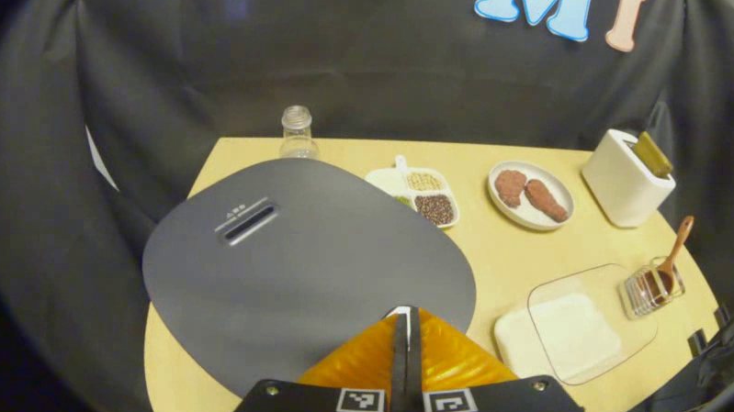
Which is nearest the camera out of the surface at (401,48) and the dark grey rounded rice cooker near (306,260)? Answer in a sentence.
The dark grey rounded rice cooker near (306,260) is the nearer one.
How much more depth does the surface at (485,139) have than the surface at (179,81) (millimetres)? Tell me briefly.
Something like 293 mm.
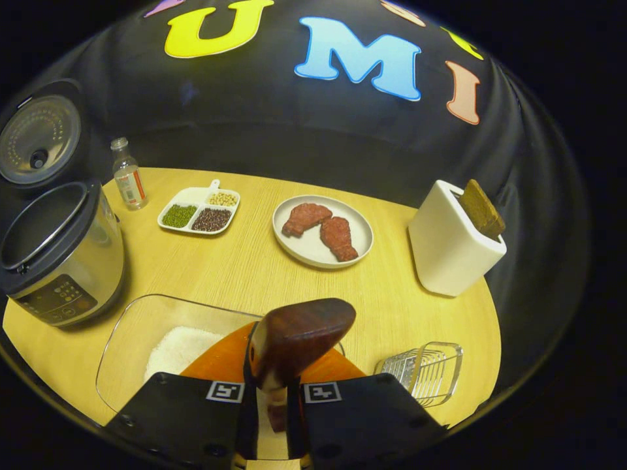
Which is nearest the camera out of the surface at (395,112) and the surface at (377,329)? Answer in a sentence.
The surface at (377,329) is the nearer one.
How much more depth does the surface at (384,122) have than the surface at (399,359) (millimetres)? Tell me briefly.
Something like 349 mm.
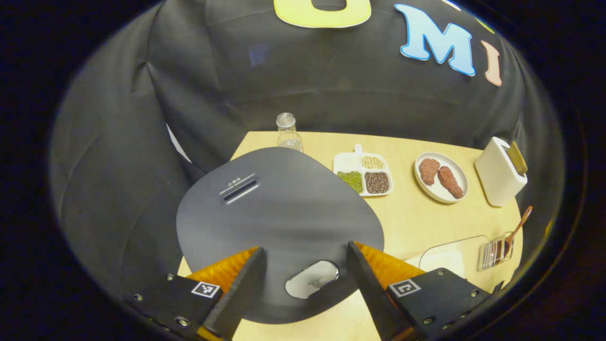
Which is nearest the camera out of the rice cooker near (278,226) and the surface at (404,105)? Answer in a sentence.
The rice cooker near (278,226) is the nearer one.
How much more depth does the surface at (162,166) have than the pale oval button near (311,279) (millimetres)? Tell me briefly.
Something like 479 mm.
